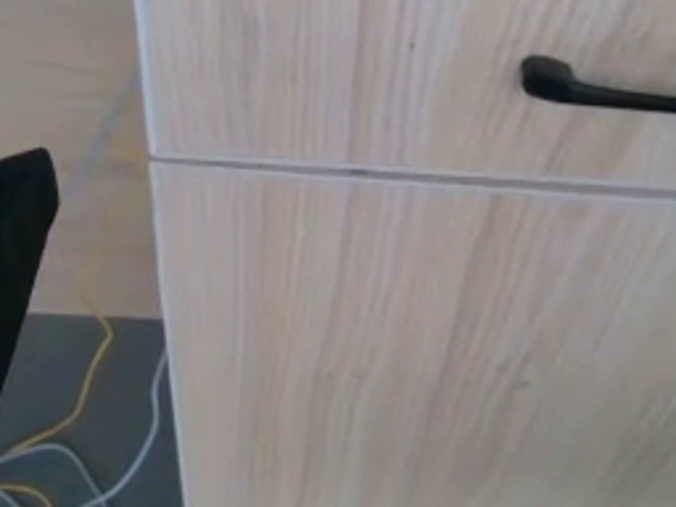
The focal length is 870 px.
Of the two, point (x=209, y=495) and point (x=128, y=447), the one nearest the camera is point (x=209, y=495).
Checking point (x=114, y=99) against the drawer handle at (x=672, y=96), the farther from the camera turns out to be point (x=114, y=99).
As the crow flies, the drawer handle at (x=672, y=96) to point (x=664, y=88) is 5 millimeters.
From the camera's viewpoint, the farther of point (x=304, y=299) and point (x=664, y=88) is point (x=304, y=299).
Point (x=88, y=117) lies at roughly 1043 millimeters from the camera.
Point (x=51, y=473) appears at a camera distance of 1187 millimeters.
